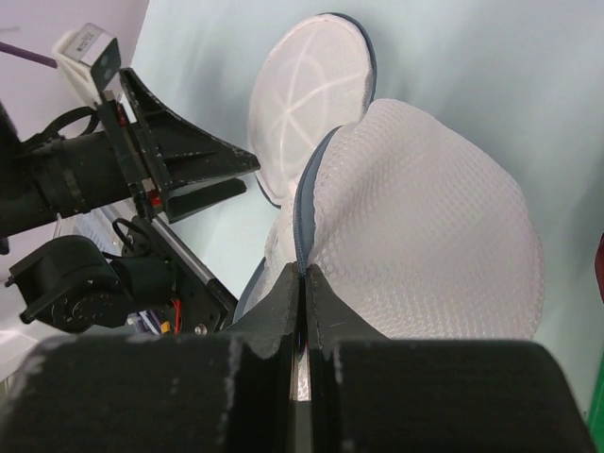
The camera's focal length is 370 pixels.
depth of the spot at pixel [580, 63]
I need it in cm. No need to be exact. Estimated at 22 cm.
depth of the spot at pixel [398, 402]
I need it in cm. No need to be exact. Around 3 cm.
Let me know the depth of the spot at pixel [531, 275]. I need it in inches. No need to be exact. I'd say 7 in.
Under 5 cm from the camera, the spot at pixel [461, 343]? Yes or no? Yes.
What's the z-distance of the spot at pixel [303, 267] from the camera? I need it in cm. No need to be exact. The camera is 13 cm from the spot at pixel [303, 267].
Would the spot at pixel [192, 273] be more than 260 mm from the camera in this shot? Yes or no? Yes.
